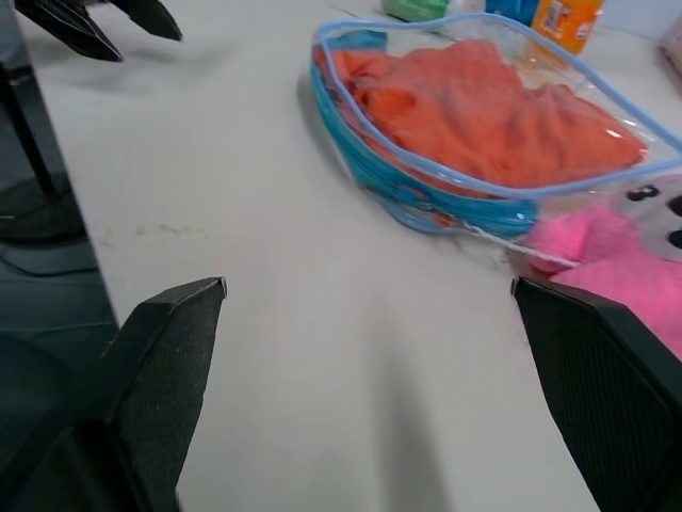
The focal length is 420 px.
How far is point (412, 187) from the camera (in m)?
0.228
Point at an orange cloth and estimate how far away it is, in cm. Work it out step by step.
Location: (453, 106)
Endpoints: (340, 50), (620, 168)
Apparent size = √((620 - 340)² + (168 - 50)²) = 304 px
True size ≈ 21.1 cm
Distance = focal length × true size / apparent size = 420 × 21.1 / 304 = 29.2 cm
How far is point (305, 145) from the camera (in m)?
0.294
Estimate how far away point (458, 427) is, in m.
0.148
